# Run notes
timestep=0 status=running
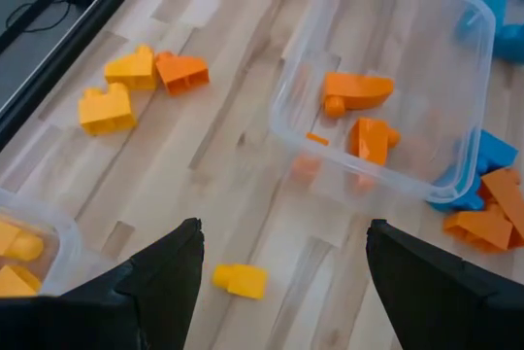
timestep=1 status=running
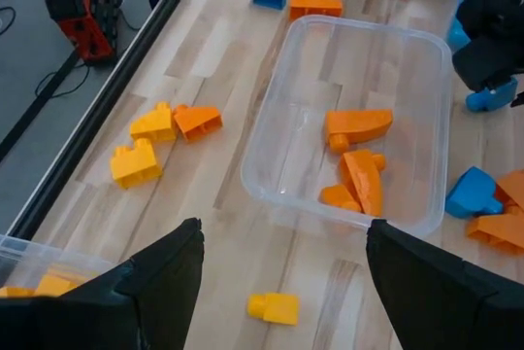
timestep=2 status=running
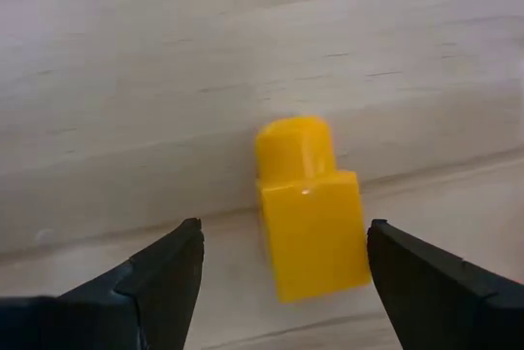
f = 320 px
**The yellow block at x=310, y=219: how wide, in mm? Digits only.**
32

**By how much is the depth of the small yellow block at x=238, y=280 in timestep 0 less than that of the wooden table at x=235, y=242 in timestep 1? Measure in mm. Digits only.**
83

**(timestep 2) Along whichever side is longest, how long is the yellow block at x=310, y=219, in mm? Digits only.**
60

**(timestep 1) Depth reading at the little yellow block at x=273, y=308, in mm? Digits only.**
357

